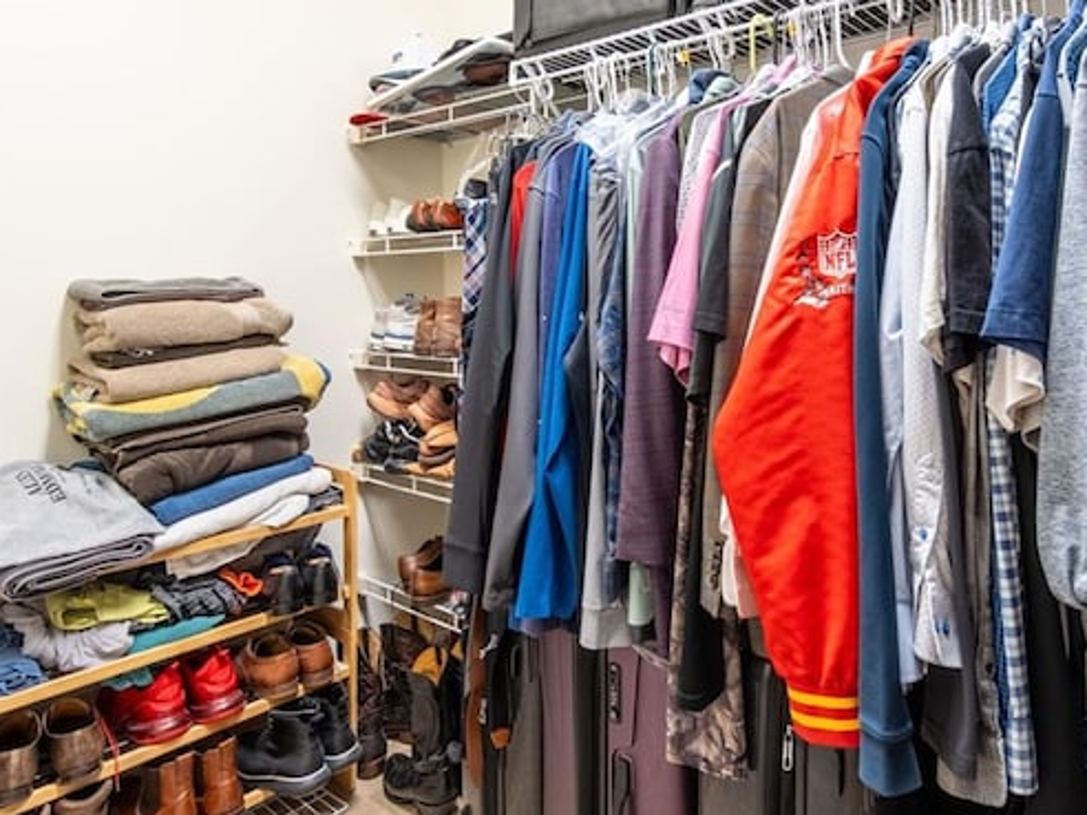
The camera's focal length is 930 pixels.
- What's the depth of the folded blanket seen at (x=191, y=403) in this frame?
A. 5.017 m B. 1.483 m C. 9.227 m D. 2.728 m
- B
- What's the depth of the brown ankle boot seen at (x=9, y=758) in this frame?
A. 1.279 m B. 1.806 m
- A
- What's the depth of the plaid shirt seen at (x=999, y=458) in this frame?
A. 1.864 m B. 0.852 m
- B
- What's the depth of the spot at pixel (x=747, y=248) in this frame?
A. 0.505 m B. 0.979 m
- B
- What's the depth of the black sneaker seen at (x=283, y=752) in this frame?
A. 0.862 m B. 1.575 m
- B
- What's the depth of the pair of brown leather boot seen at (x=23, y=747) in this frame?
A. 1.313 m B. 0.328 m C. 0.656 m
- A
